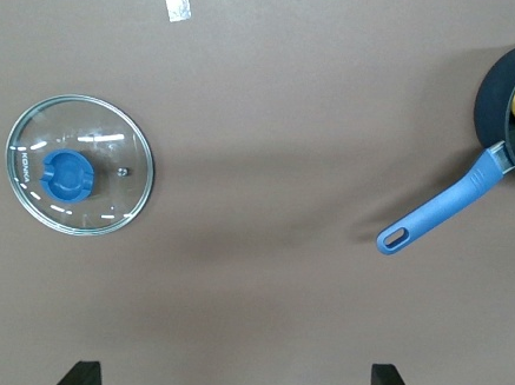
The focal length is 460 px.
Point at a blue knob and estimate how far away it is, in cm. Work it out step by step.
Position in the image: (66, 181)
Edges: (64, 202), (71, 149)
Span in pixels = sqrt((71 - 64)^2 + (202 - 149)^2) = 53 px
Actual span: about 6.2 cm
Depth = focal length * actual span / span in pixels = 460 * 6.2 / 53 = 53.8 cm
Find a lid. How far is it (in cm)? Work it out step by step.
Position in the image: (79, 156)
Edges: (7, 165), (152, 165)
Span in pixels = 152 - 7 = 145 px
Actual span: about 16.9 cm
Depth = focal length * actual span / span in pixels = 460 * 16.9 / 145 = 53.6 cm
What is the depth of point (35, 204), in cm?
54.9
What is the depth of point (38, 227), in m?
0.560
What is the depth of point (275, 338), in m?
0.621
